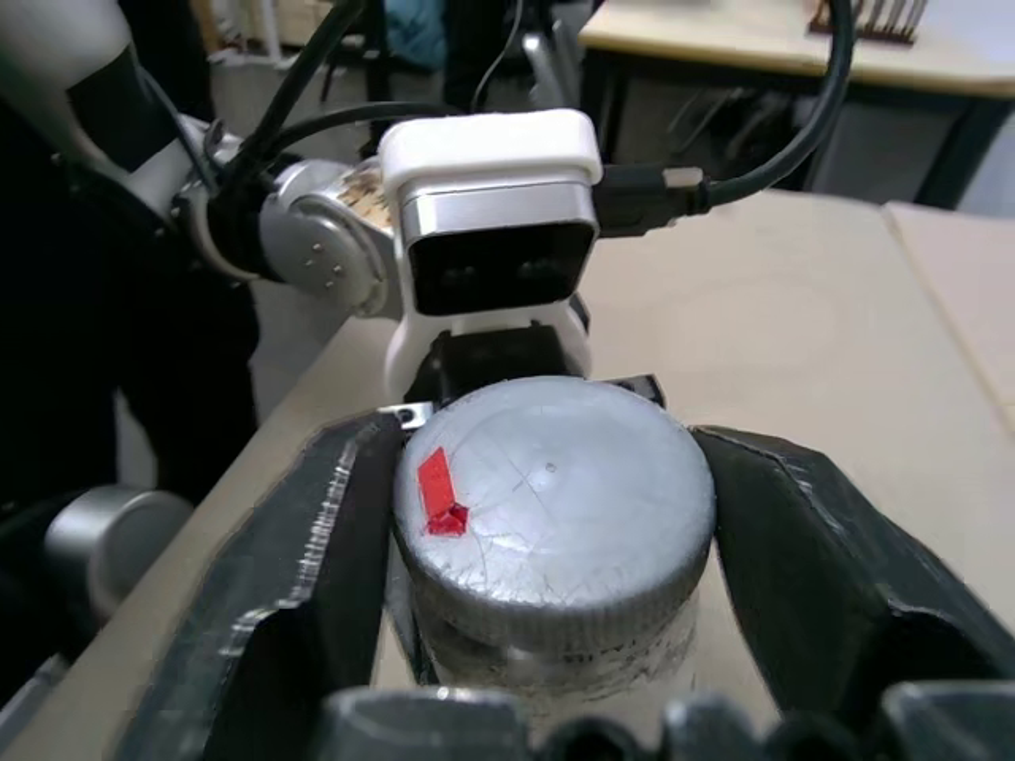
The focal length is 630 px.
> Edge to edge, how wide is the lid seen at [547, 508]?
Just about 5 cm.
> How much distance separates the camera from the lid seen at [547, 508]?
It's 9 cm away.
